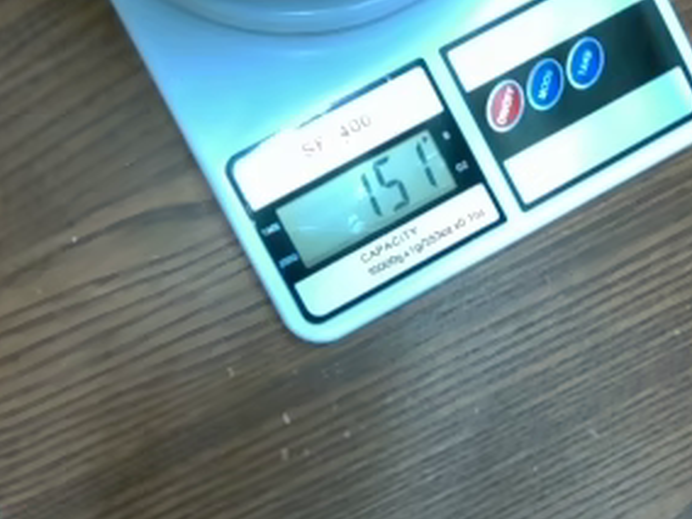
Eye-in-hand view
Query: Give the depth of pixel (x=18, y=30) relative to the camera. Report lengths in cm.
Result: 26 cm
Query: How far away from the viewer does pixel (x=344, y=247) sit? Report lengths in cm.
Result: 24 cm
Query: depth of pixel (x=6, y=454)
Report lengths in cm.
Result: 25 cm
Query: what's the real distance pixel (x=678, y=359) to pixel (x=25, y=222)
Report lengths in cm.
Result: 21 cm
